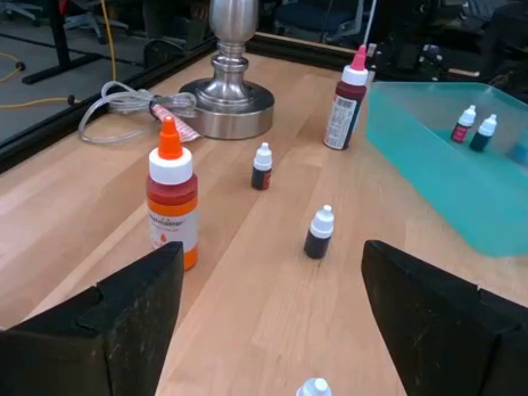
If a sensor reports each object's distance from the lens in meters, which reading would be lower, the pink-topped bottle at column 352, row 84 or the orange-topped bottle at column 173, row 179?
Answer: The orange-topped bottle
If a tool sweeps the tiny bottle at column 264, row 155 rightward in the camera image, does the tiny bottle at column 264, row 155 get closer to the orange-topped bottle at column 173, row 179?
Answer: No
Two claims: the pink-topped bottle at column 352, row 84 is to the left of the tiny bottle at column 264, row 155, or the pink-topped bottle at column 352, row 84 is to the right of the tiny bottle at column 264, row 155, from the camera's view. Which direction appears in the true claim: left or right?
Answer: Right
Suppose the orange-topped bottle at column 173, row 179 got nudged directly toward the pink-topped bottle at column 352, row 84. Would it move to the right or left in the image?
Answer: Right
